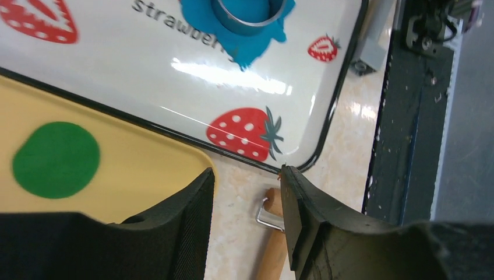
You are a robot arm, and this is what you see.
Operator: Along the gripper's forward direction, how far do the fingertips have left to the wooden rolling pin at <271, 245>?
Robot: Around 6 millimetres to go.
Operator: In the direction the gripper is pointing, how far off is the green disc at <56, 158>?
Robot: 43 millimetres forward.
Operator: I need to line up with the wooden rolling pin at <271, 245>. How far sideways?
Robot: 21 millimetres right.
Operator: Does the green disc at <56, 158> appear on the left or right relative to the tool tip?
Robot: For the green disc at <56, 158>, it's left.
